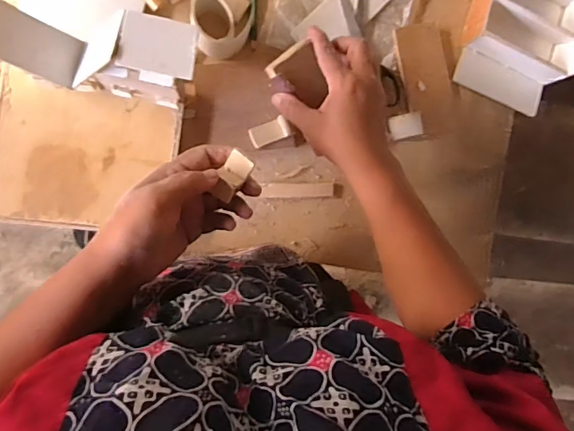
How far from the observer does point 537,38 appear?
1.835 feet

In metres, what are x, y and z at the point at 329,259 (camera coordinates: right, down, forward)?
(0.049, 0.050, 0.531)

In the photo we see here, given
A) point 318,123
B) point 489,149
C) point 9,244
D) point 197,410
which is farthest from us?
point 9,244

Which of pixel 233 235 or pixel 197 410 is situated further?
pixel 233 235

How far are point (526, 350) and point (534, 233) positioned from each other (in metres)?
1.342

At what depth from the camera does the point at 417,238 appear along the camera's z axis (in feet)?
1.351

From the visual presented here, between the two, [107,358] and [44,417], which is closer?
[44,417]

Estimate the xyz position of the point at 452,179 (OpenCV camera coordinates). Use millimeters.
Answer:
(204, -45, 558)

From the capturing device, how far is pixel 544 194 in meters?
1.482

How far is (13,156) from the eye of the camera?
46.1cm

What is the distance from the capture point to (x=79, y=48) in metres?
0.387

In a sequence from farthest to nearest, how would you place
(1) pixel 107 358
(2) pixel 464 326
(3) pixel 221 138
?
(3) pixel 221 138 > (2) pixel 464 326 > (1) pixel 107 358

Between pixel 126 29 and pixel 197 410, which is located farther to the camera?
pixel 126 29

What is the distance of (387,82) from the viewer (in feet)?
1.739

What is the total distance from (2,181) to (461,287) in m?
0.445

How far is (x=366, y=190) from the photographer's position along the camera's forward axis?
0.433m

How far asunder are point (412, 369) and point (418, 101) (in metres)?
0.345

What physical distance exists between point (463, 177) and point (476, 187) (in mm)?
21

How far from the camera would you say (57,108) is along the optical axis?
463mm

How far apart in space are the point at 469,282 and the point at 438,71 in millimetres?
269

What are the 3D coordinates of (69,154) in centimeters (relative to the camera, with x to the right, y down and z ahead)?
(-21.7, -6.2, 46.4)

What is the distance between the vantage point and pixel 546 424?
1.020ft
